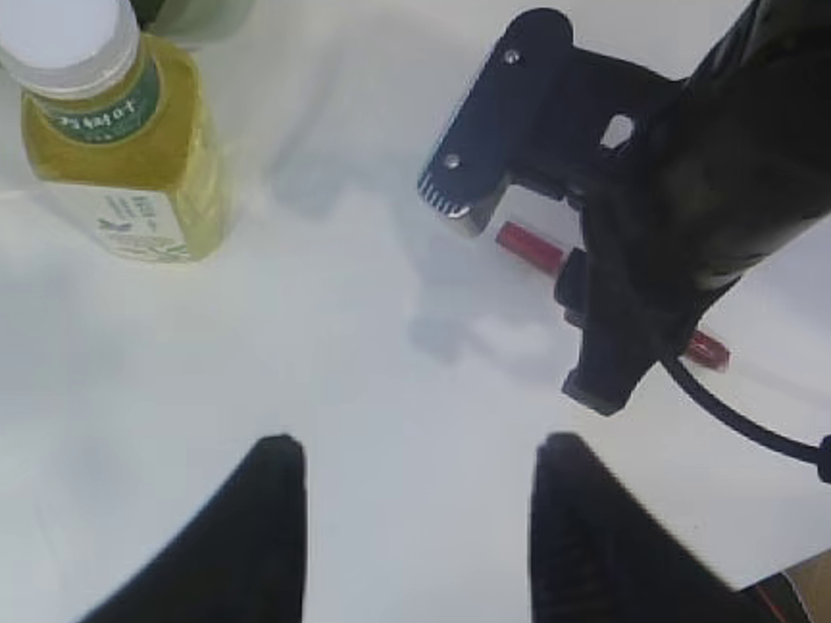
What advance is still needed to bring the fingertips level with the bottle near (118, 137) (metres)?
I'd say 0.21m.
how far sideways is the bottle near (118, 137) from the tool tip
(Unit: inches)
4in to the left, roughly.
